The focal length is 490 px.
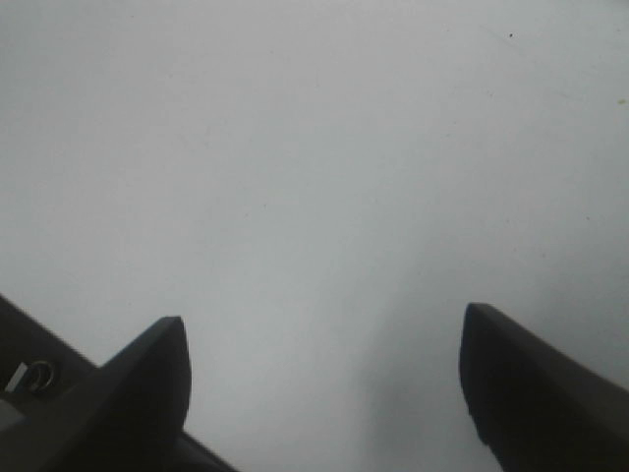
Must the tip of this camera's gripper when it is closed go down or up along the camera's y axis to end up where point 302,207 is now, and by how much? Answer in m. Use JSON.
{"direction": "up", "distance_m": 0.037}

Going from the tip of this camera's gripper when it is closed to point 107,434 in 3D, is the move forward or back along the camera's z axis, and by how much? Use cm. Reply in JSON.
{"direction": "back", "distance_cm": 3.8}

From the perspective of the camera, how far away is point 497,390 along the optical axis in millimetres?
99

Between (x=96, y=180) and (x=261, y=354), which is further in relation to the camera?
(x=96, y=180)

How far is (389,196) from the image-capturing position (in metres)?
0.253

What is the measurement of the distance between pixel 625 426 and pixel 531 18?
24.5 cm

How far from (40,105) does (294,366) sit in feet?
0.743

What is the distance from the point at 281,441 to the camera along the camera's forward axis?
234mm

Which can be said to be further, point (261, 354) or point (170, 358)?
point (261, 354)

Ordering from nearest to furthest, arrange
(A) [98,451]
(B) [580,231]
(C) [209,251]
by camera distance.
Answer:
(A) [98,451], (B) [580,231], (C) [209,251]

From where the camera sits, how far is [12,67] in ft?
1.059

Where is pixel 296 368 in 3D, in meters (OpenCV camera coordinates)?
(-0.009, 0.073, 0.241)

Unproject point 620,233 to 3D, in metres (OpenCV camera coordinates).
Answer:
(0.142, 0.007, 0.231)

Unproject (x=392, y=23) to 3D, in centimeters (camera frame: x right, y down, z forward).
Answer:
(4.4, -11.0, 27.8)

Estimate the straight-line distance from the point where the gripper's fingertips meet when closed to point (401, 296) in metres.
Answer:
0.127

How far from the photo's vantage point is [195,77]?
0.968 ft

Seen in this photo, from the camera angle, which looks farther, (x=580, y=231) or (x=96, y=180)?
(x=96, y=180)

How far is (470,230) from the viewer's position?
0.242 meters

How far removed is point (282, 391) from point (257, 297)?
48 millimetres

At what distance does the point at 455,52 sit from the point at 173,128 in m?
0.165

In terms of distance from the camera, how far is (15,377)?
0.259 metres

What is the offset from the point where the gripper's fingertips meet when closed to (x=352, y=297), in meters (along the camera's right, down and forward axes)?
(0.019, 0.008, 0.123)

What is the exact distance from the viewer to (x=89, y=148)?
0.970ft

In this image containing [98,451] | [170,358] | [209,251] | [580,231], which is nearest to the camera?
[98,451]

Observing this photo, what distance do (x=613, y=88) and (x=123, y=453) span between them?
0.266 meters

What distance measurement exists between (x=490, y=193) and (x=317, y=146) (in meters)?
0.093

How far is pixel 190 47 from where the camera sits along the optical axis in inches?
11.86
